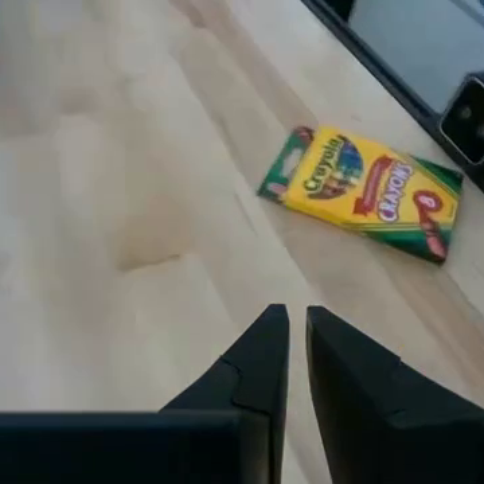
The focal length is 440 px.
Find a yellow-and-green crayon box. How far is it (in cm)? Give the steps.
Position in the image: (366, 187)
Opposite edges: (280, 155), (454, 220)
Size in pixels = √((454 − 280)² + (220 − 155)²) = 186 px
True size ≈ 11.3 cm
Depth = focal length × true size / size in pixels = 440 × 11.3 / 186 = 26.7 cm
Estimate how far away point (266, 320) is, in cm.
9.4
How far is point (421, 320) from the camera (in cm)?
22.6
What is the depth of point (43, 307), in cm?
21.2
